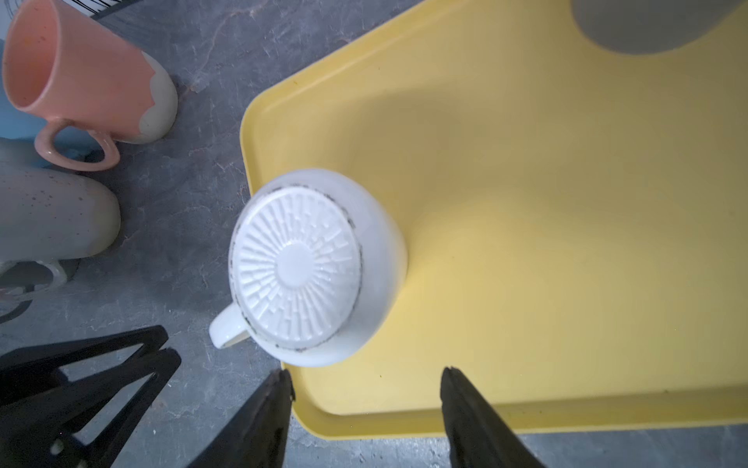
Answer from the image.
Should the yellow tray near 551,160 go down or up in the frame in order to reach the mug near 79,77?
up
Should the robot move its gripper left or right to get away from the yellow tray near 551,160?
left
If the camera stays put, does the mug near 79,77 need to go right or left to end up horizontally centred?
right
